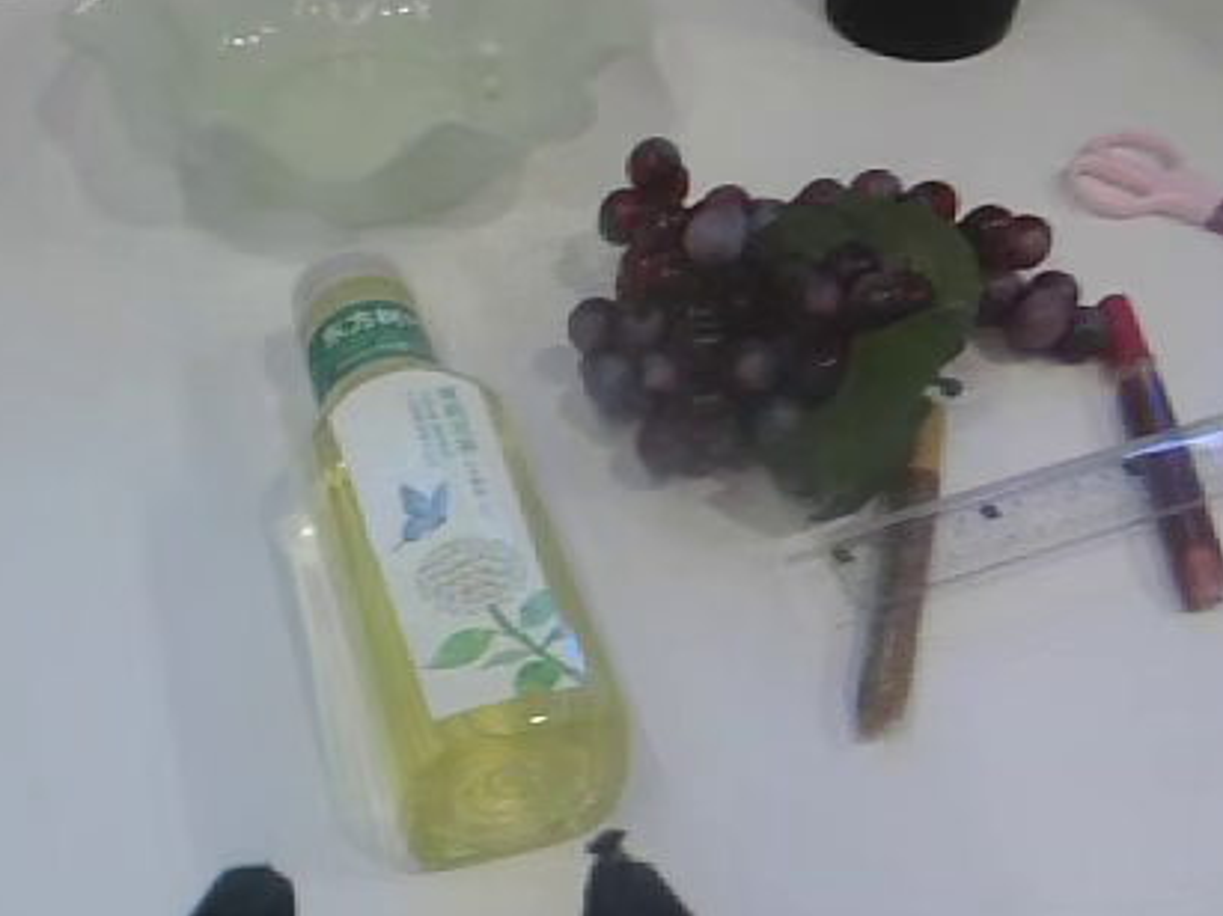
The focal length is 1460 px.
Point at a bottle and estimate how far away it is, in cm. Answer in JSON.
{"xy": [483, 661], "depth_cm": 35.7}
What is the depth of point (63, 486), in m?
0.482
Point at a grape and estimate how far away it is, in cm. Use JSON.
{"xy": [596, 319], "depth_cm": 47.6}
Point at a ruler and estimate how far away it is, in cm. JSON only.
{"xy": [1093, 498], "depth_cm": 46.6}
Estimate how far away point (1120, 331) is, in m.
0.495
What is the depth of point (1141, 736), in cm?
41.2
